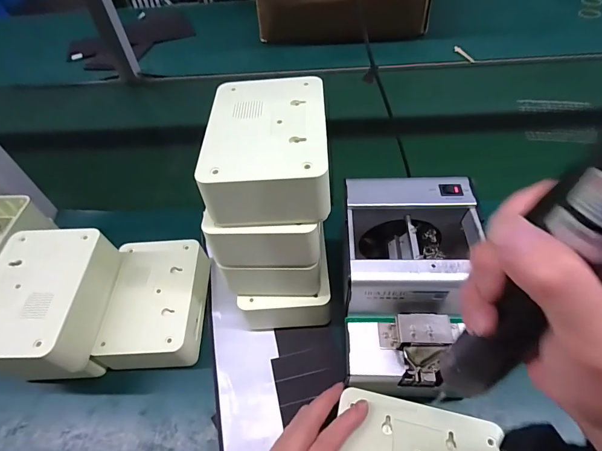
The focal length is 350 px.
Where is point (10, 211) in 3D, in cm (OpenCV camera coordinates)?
(-38.3, -1.8, 45.5)

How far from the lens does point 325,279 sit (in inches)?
15.27

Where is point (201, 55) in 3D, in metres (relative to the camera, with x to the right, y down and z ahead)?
(-0.248, -0.425, 0.872)

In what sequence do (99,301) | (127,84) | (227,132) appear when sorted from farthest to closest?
1. (127,84)
2. (99,301)
3. (227,132)

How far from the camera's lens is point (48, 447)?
1.170 ft

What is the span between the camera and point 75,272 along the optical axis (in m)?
0.346

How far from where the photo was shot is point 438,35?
2.753ft

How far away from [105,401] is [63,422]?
1.71 inches

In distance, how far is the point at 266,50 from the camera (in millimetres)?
877

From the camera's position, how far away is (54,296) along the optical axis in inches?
13.01

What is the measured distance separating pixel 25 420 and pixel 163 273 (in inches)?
8.06

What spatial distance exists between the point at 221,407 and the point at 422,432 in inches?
7.83

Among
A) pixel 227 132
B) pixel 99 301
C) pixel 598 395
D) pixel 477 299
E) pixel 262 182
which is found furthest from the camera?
pixel 99 301

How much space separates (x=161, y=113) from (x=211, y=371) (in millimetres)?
691

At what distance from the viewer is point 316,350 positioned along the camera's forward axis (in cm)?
40.2

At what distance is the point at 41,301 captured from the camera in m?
0.330

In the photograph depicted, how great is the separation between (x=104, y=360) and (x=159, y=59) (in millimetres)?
726

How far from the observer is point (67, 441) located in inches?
14.01

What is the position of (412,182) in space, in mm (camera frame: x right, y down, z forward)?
(111, -43, 354)

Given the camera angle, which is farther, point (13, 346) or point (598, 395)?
point (13, 346)

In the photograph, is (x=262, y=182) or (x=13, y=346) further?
(x=13, y=346)

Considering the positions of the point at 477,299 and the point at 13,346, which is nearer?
the point at 477,299

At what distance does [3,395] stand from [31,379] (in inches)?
1.28
